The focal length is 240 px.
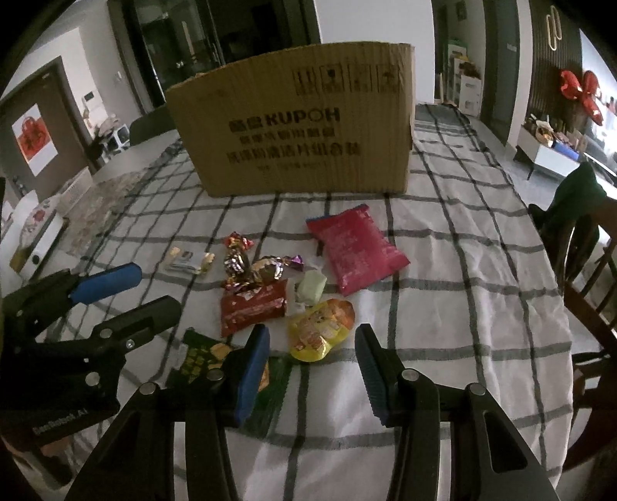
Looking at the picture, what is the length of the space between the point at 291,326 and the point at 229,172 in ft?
0.589

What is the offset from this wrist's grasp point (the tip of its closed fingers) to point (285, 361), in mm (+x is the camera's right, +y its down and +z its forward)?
(-18, 24, 13)

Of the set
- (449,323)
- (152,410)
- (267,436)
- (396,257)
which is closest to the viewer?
(152,410)

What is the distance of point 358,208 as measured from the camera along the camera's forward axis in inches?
7.61

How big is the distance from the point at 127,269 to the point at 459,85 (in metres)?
3.646

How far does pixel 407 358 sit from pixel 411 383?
0.070m

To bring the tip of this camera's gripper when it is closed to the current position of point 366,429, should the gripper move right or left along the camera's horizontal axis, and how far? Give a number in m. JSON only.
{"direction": "right", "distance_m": 0.030}

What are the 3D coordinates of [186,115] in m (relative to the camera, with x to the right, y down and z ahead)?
(-0.123, -0.146, 0.174)

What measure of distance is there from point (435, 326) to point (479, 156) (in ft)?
0.935

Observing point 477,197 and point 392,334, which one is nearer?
point 392,334

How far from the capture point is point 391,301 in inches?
6.15

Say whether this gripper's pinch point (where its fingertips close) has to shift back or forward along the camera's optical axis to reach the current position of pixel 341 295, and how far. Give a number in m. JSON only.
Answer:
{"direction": "forward", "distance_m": 0.036}

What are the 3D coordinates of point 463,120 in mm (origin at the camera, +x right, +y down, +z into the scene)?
(307, -296, 343)

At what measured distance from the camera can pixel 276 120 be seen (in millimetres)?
175

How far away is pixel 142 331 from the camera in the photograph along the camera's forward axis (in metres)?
0.090

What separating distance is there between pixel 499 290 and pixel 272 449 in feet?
0.632

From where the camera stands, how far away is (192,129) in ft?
0.613

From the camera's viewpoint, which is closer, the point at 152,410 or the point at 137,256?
the point at 152,410

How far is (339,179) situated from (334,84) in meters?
0.095

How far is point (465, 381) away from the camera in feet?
0.368

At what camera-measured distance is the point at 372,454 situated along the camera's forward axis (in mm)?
99

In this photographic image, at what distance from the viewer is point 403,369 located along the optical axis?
0.259ft

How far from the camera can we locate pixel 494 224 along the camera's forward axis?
0.180 meters

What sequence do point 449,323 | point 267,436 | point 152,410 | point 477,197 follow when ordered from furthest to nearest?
point 477,197 > point 449,323 > point 267,436 > point 152,410

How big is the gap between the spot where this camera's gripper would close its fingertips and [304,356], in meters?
0.018

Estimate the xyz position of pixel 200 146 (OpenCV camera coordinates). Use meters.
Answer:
(-0.116, -0.123, 0.205)

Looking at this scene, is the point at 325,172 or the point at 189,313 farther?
the point at 325,172
